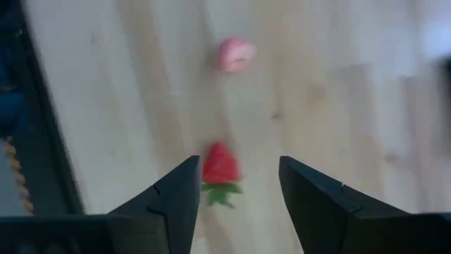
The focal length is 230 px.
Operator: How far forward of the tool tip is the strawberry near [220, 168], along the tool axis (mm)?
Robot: 79 millimeters
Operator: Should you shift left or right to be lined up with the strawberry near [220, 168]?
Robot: left
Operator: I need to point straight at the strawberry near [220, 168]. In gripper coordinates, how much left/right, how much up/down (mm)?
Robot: left: 14 millimeters, down: 50 millimeters
